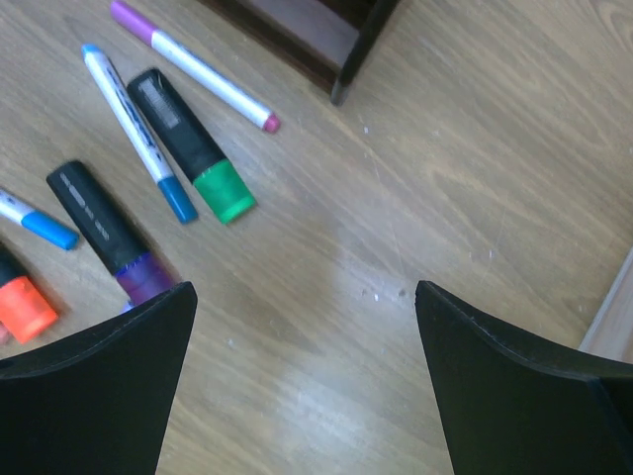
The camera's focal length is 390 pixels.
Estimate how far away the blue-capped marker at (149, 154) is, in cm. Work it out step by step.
Physical size ≈ 12.3 cm
Edges: (87, 45), (188, 221)
Size in the image = √((188 − 87)² + (221 − 45)²) = 203 px
Distance = focal length × physical size / size in the image = 390 × 12.3 / 203 = 23.6 cm
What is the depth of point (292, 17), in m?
0.25
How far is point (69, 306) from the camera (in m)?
0.25
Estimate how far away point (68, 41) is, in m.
0.24
